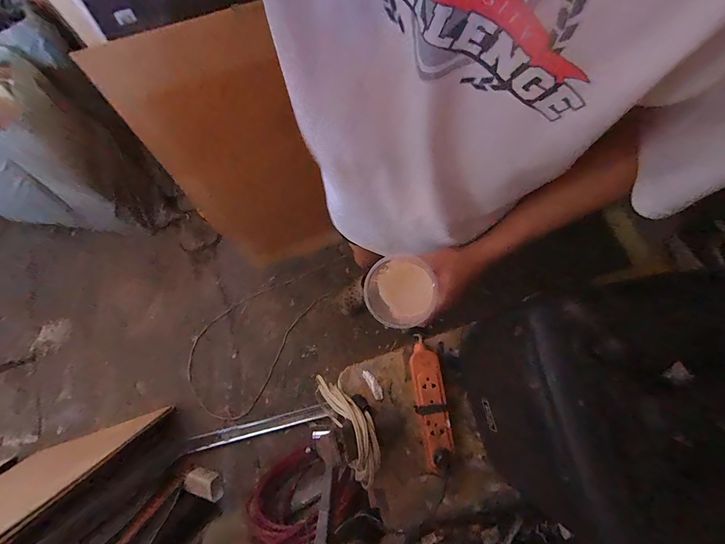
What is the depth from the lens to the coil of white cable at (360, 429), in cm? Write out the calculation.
Edge pixels: (318, 374), (366, 490)
Physical span across the line of sight: about 23.5 cm
Span in the image = sqrt((366 - 318)^2 + (490 - 374)^2) = 126 px
Focal length: about 340 px
Distance from the camera = focal length * physical span / span in the image = 340 * 23.5 / 126 = 63.4 cm
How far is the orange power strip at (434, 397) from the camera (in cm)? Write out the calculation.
Edge pixels: (418, 338), (443, 469)
Physical span across the line of sight: about 24.0 cm
Span in the image = sqrt((443 - 418)^2 + (469 - 338)^2) = 133 px
Distance from the camera = focal length * physical span / span in the image = 340 * 24.0 / 133 = 61.4 cm
